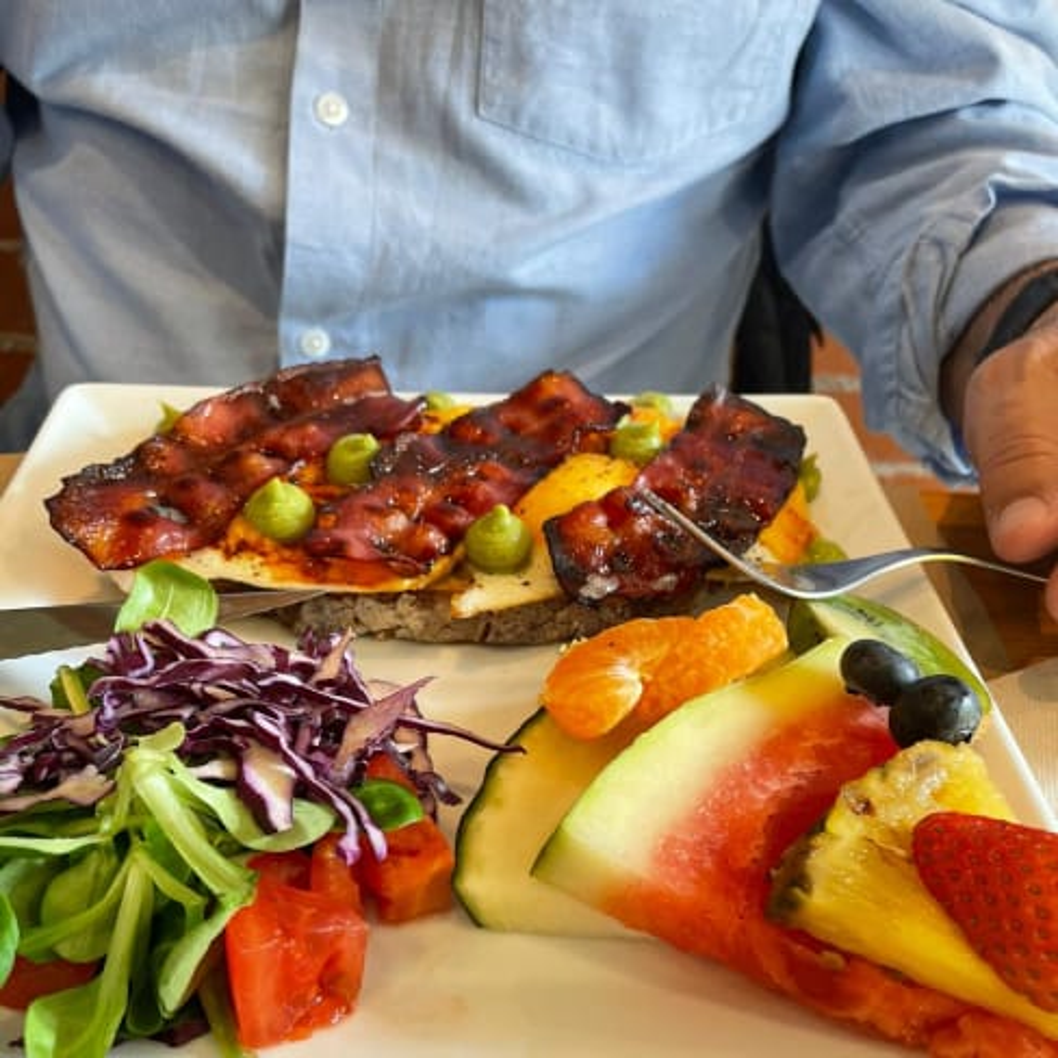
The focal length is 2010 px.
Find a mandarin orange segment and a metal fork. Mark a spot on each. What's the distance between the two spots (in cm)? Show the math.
Mandarin orange segment: at (660, 664), depth ≈ 53.9 cm
Metal fork: at (822, 569), depth ≈ 61.2 cm
Offset in the image plane ≈ 5.9 cm
Depth offset = 61.2 - 53.9 = 7.3 cm
Straight-line distance = sqrt(offset in the image plane^2 + depth offset^2) = sqrt(5.9^2 + 7.3^2) = 9.4 cm
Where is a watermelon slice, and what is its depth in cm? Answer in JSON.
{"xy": [733, 833], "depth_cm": 49.4}
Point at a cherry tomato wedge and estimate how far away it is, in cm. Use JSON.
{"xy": [295, 952], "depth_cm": 47.1}
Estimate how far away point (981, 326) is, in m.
0.710
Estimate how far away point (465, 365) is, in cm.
79.2
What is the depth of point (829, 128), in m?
0.782
